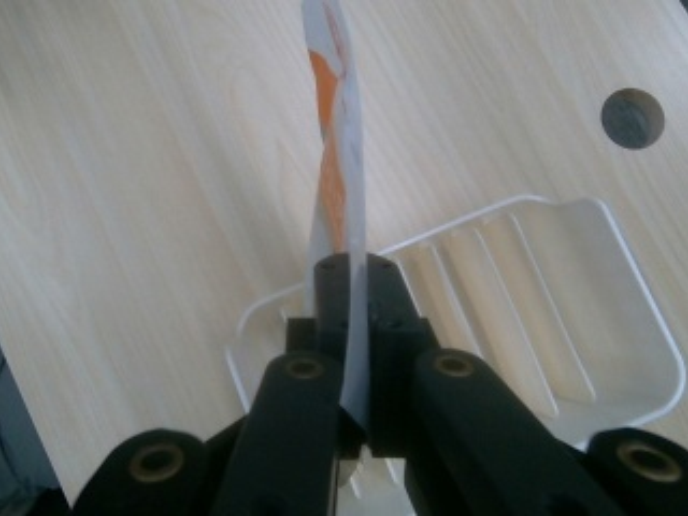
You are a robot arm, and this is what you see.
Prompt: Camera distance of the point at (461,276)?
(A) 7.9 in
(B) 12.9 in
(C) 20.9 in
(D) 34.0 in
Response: B

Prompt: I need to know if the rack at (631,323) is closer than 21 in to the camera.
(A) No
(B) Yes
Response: B

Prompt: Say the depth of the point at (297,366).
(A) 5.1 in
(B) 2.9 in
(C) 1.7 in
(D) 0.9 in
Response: B

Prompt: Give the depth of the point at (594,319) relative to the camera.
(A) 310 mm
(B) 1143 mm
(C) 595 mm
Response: A

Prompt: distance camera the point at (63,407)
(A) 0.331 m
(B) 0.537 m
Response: A

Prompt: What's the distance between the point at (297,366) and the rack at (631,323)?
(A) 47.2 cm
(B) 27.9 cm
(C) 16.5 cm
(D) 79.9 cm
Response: B

